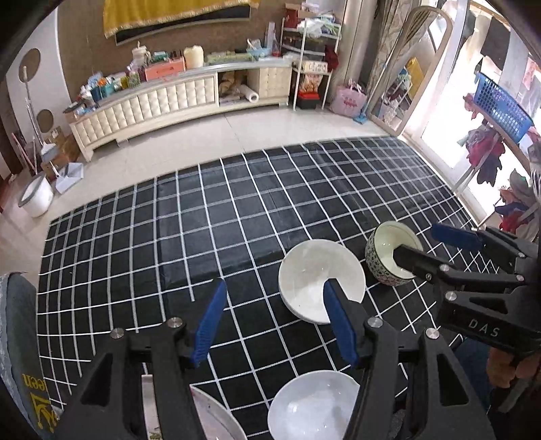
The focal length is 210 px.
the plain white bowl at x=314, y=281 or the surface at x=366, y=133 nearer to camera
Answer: The plain white bowl at x=314, y=281.
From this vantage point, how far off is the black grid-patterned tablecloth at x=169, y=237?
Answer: About 0.322 metres.
